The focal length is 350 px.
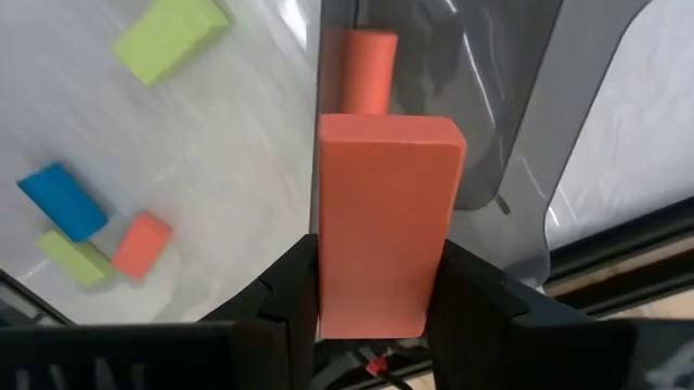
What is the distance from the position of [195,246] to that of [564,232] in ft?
1.019

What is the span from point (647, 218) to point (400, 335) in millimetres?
272

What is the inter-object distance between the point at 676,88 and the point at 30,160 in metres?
0.475

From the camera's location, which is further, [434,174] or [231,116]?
[231,116]

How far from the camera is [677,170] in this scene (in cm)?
24.8

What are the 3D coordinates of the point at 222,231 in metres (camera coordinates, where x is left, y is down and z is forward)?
(0.105, 0.032, 0.305)

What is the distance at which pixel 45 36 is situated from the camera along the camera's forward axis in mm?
240

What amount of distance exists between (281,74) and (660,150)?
0.874 feet

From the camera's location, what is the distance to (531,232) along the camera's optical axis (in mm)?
278

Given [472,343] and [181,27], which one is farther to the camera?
[181,27]

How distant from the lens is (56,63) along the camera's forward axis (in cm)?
24.7

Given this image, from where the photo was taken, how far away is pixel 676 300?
297 mm

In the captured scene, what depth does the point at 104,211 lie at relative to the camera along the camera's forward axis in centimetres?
30.5

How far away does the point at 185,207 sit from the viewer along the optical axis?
297 millimetres

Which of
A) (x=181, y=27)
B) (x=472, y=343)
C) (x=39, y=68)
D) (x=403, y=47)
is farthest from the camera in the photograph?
(x=39, y=68)

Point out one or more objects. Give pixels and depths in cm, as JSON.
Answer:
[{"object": "red-orange block", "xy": [385, 206], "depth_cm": 7.8}]

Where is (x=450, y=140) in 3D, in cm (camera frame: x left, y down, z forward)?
(-2.2, -1.1, 7.2)

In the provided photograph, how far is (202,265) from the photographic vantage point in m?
0.327
